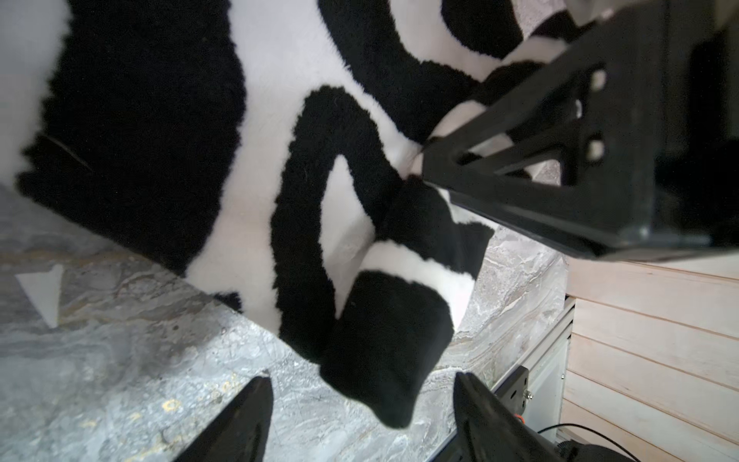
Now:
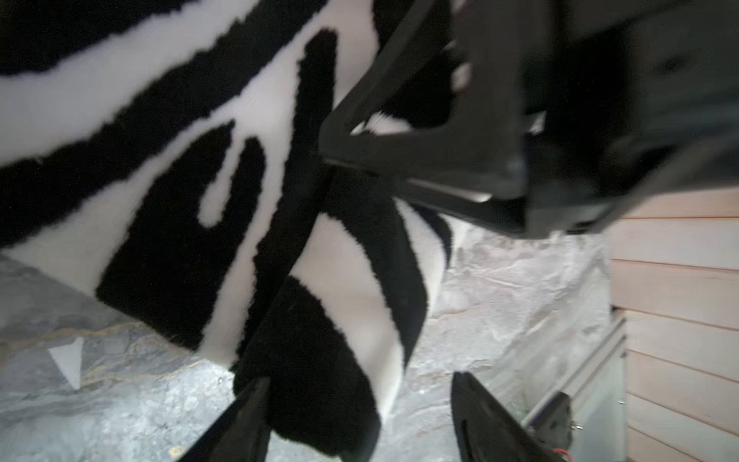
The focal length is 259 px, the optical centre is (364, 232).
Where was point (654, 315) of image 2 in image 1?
[598, 303]
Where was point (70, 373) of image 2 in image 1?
[45, 308]
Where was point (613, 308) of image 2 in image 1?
[566, 296]
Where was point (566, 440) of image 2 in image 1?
[521, 407]
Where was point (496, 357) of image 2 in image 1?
[477, 330]
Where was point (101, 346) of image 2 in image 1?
[86, 279]
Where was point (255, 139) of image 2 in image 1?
moved
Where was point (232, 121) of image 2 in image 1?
moved
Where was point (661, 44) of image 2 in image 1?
out of view
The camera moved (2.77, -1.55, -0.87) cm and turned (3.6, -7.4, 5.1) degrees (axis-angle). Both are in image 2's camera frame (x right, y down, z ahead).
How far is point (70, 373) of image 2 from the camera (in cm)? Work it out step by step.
Same point in image 1: (45, 308)
Lens distortion: small, but non-square pixels can throw off triangulation
Depth by eye ≈ 10.0 cm
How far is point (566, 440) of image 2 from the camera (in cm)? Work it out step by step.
Same point in image 1: (521, 407)
Lens distortion: small, but non-square pixels can throw off triangulation
Depth by eye ≈ 31.5 cm
